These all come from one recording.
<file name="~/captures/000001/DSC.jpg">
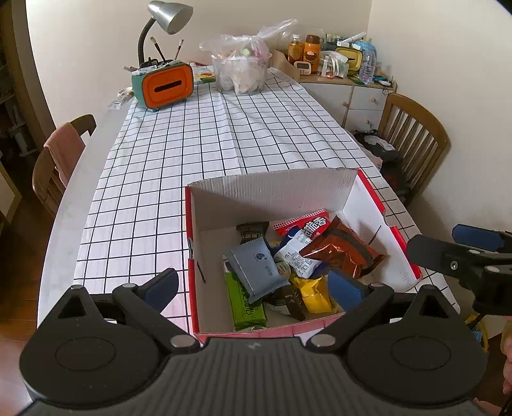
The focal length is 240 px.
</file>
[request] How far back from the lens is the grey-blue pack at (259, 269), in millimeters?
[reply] That's 321 millimetres.
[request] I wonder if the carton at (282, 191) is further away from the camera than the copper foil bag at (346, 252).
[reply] Yes
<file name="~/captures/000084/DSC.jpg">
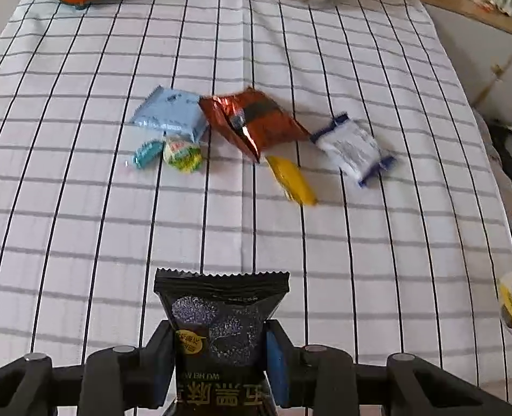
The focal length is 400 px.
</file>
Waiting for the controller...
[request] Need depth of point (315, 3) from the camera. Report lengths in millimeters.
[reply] Approximately 578 millimetres.
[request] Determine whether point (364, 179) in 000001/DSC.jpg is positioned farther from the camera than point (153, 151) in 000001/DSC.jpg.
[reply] No
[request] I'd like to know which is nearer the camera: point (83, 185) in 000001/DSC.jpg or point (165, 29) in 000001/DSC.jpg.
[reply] Point (83, 185) in 000001/DSC.jpg is the nearer one.
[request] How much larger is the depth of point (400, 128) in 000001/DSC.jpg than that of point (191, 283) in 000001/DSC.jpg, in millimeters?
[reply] About 801 millimetres further away.
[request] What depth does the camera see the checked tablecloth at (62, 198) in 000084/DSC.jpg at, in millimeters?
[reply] Estimated at 358 millimetres.
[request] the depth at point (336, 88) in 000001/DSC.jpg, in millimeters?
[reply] That's 955 millimetres.
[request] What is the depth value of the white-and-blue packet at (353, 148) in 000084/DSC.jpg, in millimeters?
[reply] Estimated at 427 millimetres.
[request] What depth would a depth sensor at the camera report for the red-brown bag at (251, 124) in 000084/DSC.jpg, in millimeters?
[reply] It's roughly 367 millimetres from the lens.
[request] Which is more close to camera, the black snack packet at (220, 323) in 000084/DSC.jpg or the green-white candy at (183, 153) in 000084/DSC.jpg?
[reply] The black snack packet is closer.
